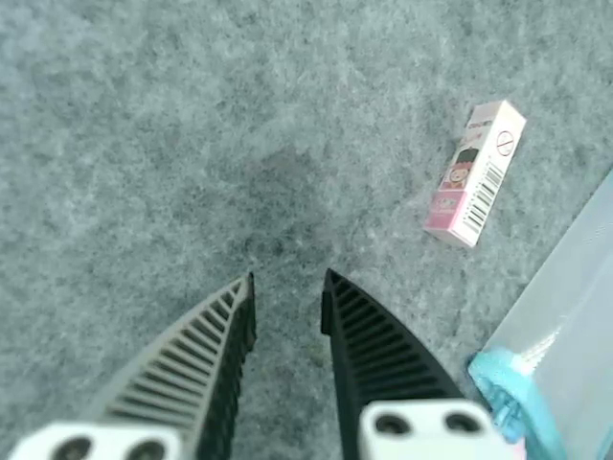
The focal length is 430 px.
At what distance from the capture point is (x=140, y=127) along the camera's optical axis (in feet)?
0.482

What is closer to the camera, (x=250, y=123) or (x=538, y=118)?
(x=250, y=123)

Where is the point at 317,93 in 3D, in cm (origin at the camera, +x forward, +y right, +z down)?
(17.8, 0.5, -5.7)

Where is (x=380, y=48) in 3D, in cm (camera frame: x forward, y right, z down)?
(19.2, 3.3, -8.1)

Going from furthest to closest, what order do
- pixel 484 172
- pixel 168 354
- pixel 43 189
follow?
pixel 484 172
pixel 43 189
pixel 168 354

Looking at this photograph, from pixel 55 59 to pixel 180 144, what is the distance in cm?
4.5

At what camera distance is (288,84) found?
17.2 cm

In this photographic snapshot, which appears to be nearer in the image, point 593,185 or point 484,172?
point 484,172

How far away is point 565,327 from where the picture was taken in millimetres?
252

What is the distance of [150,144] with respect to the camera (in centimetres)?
14.9

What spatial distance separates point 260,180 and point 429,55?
106mm

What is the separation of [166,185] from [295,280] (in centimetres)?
6.3

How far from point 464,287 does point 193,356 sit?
16.3 cm

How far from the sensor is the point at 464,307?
222 millimetres

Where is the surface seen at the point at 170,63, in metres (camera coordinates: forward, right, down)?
(0.151, -0.047, -0.058)

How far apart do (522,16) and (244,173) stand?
7.22 inches

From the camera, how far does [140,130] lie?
14.7cm

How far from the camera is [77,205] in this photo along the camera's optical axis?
0.140 m

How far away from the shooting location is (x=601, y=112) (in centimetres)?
27.5

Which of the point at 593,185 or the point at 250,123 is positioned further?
the point at 593,185

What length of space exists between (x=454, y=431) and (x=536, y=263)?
20.0 centimetres

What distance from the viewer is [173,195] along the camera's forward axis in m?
0.154

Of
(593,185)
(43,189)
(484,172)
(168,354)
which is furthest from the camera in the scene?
(593,185)
